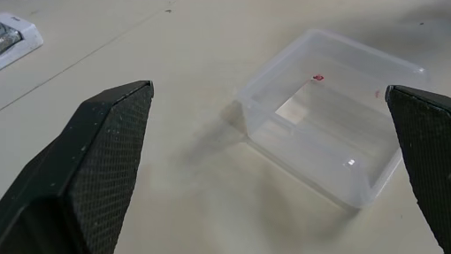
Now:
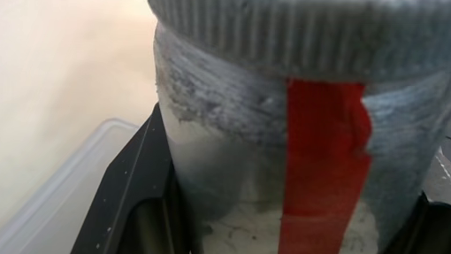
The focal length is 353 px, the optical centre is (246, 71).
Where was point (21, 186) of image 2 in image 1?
[240, 62]
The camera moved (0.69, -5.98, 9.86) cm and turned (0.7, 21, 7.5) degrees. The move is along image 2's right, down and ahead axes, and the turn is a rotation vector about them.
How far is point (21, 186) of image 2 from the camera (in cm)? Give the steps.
Match in image 1: (240, 62)
Lens distortion: small
Corrected for the turn = (240, 62) rotated by (-0.7, -21, -7.5) degrees = (103, 76)
Shift in y = 76 - 186 = -110 px
Pixels from centre = 76 - 71 = 5 px
Depth = (focal length × move down - pixels from centre × move ahead) / shift = (353 × (-5.98) - 5 × 9.86) / (-110) = (-2110.94 - 49.3) / (-110) = -2160.24 / (-110) = 19.6 cm
